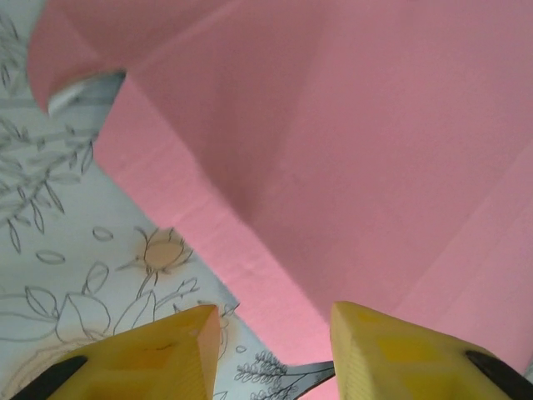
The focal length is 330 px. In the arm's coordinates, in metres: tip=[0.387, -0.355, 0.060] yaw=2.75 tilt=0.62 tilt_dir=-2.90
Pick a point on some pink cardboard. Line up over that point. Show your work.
Pink cardboard: at (336, 147)
Spot straight below the gripper: (228, 282)
Gap right in the image ~ 0.049 m
Gap up in the image ~ 0.052 m
Image right, in the arm's axes = (cos(yaw), sin(yaw)) = (cos(2.75), sin(2.75)) = (-0.924, 0.382)
Image up, in the arm's axes = (-sin(yaw), cos(yaw)) = (-0.382, -0.924)
Move = gap right * image right + gap up * image up = 0.049 * (-0.924, 0.382) + 0.052 * (-0.382, -0.924) = (-0.065, -0.029) m
Target = tip + move = (0.387, -0.355) + (-0.065, -0.029) = (0.322, -0.384) m
Distance to move = sqrt((-0.065)**2 + (-0.029)**2) = 0.071 m
Already lined up (within 0.02 m)? 0.071 >= 0.02, so no
